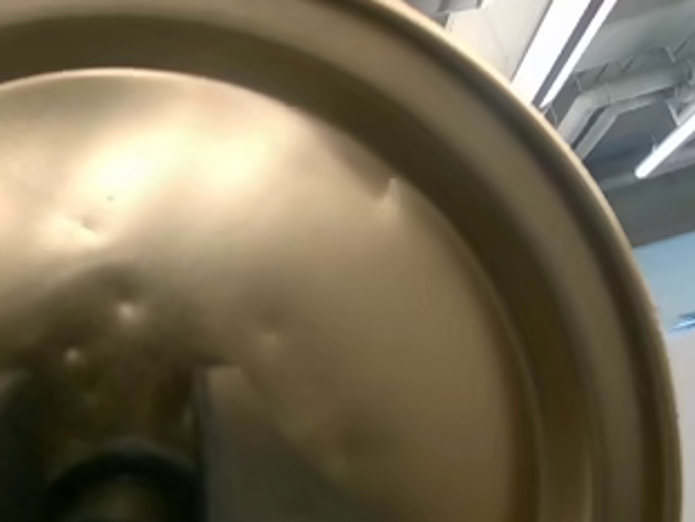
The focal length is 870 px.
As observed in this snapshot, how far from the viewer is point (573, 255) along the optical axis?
0.152m

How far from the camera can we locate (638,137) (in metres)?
5.037

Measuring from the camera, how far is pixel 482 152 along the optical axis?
0.149 meters

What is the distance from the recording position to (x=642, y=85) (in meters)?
4.360

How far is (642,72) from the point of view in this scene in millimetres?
4361

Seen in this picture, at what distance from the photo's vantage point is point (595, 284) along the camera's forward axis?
0.153 meters

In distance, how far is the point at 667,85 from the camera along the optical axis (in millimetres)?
4398
